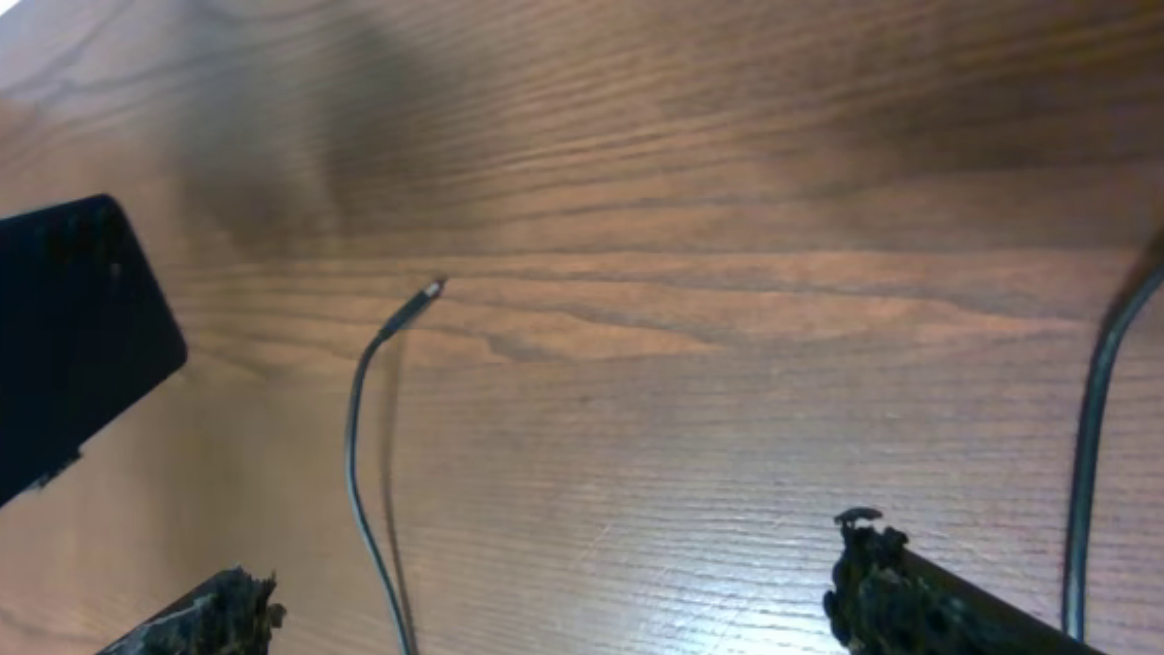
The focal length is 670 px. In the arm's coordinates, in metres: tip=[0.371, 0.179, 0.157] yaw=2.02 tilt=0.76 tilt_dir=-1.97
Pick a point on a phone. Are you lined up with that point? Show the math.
Phone: at (23, 328)
Going straight down, the gripper lands at: (777, 514)
Gap right in the image ≈ -0.189 m
Gap up in the image ≈ 0.059 m
Image right, in the arm's axes = (cos(yaw), sin(yaw)) = (cos(2.02), sin(2.02)) = (-0.434, 0.901)
Image up, in the arm's axes = (-sin(yaw), cos(yaw)) = (-0.901, -0.434)
Move = gap right × image right + gap up × image up = -0.189 × (-0.434, 0.901) + 0.059 × (-0.901, -0.434) = (0.029, -0.196) m
Goal = tip + move = (0.371, 0.179) + (0.029, -0.196) = (0.400, -0.017) m
Length of the move = √(0.029² + (-0.196)²) = 0.198 m
Lined up (within 0.02 m)? 0.198 ≥ 0.02, so no
